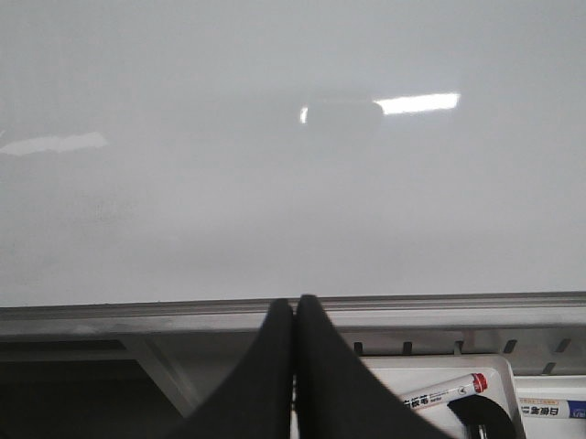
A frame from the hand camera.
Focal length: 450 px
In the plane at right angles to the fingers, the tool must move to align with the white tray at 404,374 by 9.2 cm to the right and 19.1 cm down.
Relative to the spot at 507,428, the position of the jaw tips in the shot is higher.
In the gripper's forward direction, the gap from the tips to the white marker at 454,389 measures 19.0 cm.
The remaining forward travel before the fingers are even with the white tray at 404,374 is 20.5 cm.
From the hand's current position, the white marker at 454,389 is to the right.
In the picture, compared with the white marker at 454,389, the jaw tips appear higher.
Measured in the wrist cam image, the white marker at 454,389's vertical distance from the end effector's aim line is 19.2 cm down.
